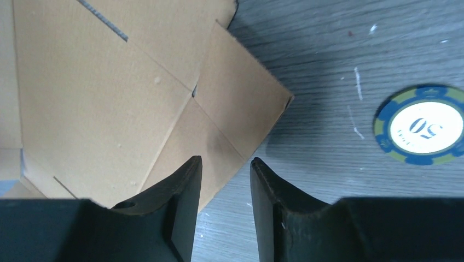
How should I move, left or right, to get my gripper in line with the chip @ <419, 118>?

Right.

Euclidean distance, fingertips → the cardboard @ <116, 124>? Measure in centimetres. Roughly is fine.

12 centimetres.

